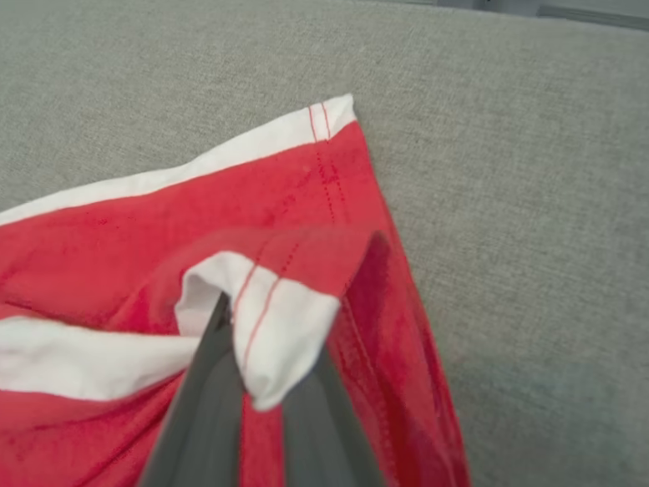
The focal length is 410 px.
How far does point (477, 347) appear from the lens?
0.146 meters

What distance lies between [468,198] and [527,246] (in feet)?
0.085

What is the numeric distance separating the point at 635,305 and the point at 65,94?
28.0 centimetres

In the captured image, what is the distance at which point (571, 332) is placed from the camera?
0.478ft

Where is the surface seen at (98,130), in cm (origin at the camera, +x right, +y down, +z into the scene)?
(-12.1, -6.1, 20.2)

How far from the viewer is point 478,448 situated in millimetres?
136

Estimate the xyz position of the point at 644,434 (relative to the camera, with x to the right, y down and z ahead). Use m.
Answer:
(0.091, 0.055, 0.134)

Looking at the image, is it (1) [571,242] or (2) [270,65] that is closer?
(1) [571,242]

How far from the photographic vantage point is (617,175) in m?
0.165

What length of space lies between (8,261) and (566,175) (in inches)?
9.58

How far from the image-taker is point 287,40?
210 mm

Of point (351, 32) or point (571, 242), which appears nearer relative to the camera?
point (571, 242)

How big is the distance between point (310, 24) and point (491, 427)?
7.65 inches

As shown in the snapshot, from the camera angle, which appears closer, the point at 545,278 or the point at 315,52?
the point at 545,278

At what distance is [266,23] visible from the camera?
217mm

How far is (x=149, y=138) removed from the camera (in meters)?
0.195

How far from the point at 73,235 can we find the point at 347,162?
13.0cm

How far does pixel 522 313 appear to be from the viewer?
149 millimetres

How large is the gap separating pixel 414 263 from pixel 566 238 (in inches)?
2.00

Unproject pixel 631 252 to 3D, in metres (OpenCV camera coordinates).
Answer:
(0.100, 0.003, 0.154)

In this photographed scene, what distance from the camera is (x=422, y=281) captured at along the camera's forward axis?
15.6 centimetres
